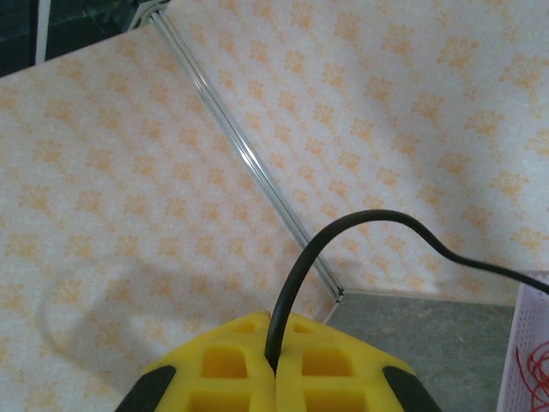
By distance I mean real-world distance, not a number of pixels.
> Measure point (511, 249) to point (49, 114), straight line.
96.8 cm
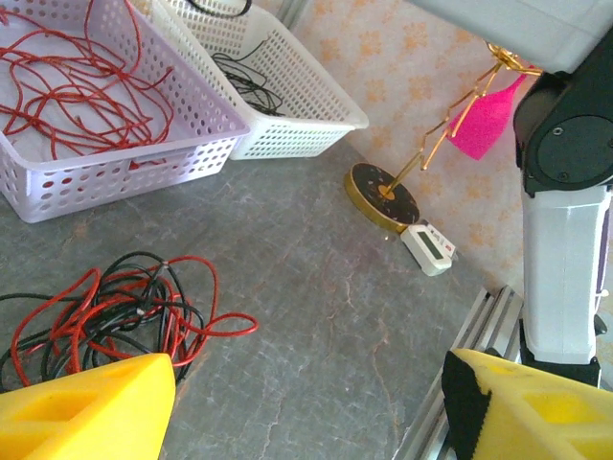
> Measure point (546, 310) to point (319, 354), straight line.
22.6 cm
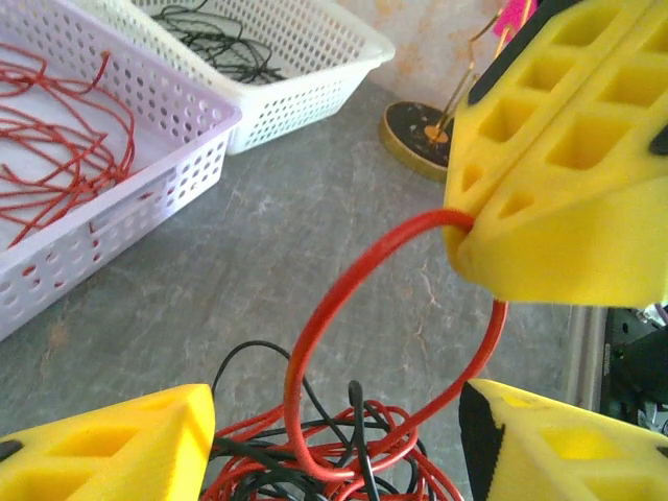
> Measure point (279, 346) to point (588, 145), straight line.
27.4 cm
